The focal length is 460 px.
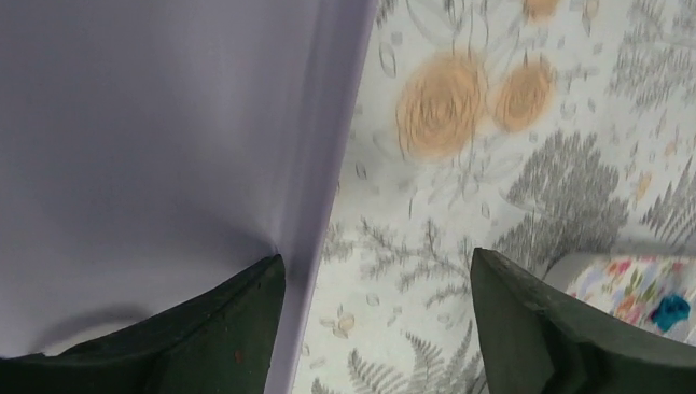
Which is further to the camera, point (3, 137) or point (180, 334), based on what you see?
point (3, 137)

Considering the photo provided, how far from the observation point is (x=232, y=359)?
10.1 centimetres

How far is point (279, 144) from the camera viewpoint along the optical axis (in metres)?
0.136

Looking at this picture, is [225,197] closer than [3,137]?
No

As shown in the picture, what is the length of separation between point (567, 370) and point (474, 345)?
0.192 metres

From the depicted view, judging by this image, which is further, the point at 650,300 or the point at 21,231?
the point at 650,300

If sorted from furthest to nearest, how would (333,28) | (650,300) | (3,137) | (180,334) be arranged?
(650,300) → (333,28) → (3,137) → (180,334)

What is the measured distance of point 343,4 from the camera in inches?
4.97

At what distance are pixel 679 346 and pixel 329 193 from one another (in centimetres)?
10.6

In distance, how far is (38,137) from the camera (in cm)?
10.5

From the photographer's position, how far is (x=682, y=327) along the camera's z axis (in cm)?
42.1

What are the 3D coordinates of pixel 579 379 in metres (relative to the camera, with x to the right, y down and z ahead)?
(0.034, 0.027, 0.065)

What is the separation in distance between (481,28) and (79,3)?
0.115 metres

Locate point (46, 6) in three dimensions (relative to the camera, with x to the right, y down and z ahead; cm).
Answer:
(-5.9, -3.7, 9.5)

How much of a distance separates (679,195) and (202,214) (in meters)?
0.314

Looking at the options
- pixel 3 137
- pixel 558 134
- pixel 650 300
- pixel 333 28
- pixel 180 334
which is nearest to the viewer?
pixel 180 334

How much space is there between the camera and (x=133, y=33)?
0.104 meters

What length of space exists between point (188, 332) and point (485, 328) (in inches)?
3.23

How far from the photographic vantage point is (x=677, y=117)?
0.247 meters

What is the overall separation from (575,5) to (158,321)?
17.5 centimetres

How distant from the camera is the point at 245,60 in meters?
0.119

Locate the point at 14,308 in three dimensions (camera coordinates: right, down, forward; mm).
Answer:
(-82, 28, 120)

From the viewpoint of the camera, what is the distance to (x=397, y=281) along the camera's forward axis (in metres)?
0.192
